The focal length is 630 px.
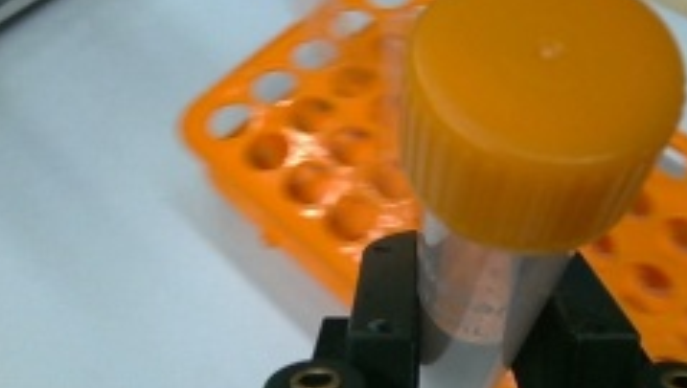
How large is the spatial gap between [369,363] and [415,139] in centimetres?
3.4

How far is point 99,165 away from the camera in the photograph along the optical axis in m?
0.310

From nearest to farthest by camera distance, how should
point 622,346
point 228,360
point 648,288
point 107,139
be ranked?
point 622,346 < point 648,288 < point 228,360 < point 107,139

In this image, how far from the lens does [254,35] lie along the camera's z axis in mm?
341

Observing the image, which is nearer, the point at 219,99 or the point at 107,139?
the point at 219,99

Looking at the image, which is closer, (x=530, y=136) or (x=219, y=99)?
(x=530, y=136)

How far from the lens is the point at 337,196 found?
0.732ft

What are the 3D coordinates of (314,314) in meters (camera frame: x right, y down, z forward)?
(-0.011, 0.049, 0.253)

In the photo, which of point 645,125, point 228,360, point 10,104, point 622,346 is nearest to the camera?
point 645,125

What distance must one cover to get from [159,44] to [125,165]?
0.253ft

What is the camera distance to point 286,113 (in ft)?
0.810

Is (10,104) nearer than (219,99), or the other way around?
(219,99)

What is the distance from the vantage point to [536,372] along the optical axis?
85 millimetres

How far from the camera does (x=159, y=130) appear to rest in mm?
316

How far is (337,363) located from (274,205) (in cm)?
15.6

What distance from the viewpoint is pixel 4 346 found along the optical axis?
26.6cm

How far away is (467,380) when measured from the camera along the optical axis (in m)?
0.092

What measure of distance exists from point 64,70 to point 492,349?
12.72 inches

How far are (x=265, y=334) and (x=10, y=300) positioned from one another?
115mm

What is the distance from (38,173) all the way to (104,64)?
0.229 feet

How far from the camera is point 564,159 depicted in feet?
0.141

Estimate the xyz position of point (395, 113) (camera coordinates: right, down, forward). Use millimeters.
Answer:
(20, -31, 242)

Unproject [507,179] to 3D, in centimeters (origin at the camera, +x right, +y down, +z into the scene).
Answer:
(1.2, -0.1, 4.5)
